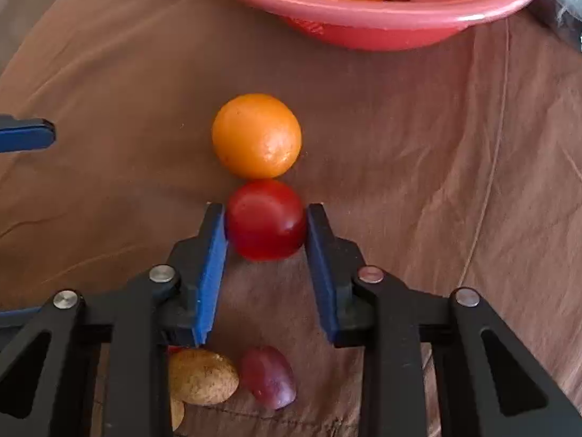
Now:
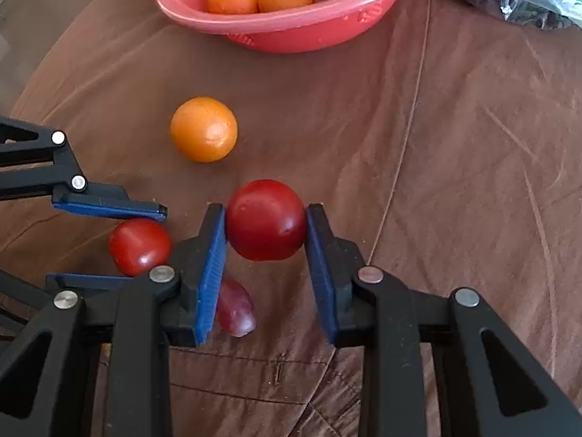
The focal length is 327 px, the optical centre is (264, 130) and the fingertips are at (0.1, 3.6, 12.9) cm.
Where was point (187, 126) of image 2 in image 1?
[239, 132]
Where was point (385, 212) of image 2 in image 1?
[466, 265]
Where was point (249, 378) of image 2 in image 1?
out of view
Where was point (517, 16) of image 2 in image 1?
out of view
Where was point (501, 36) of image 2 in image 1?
[575, 68]
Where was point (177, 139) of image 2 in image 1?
[222, 147]
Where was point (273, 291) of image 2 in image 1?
[331, 356]
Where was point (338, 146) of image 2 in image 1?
[418, 179]
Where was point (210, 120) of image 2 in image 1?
[271, 128]
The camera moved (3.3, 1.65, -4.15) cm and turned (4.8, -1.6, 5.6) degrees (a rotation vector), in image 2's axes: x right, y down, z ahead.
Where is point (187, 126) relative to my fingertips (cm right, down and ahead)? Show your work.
Match in image 1: (239, 132)
Lens distortion: small
Without the rotation = (239, 132) rotated by (-4.8, 1.6, -5.6) degrees = (250, 161)
Parallax in x = 250 - 187 = 63 px
Pixels from centre = 250 - 264 = -14 px
Depth = (focal length * move right - pixels from centre * move ahead) / parallax = (327 * 3.3 - (-14) * (-4.15)) / 63 = (1079.1 - 58.1) / 63 = 1021 / 63 = 16.2 cm
Right of the camera = (x - centre x) * depth / focal length = (187 - 264) * 16.2 / 327 = -3.8 cm
Down from the camera = (y - centre y) * depth / focal length = (126 - 130) * 16.2 / 327 = -0.2 cm
Offset = (right, down, depth) - fingertips = (-3.8, -0.2, 16.2) - (0.1, 3.6, 12.9) = (-3.9, -3.8, 3.3) cm
Is that point where the fingertips would close? no
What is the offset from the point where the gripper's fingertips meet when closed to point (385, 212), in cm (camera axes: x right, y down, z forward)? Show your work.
Match in image 1: (466, 265)
Lens distortion: too large to triangulate
Depth by eye: about 13.8 cm
Right of the camera: about 5.5 cm
Down from the camera: about 3.7 cm
Offset = (right, down, depth) - fingertips = (5.5, 3.7, 13.8) - (0.1, 3.6, 12.9) = (5.4, 0.1, 0.9) cm
Is that point where the fingertips would close? no
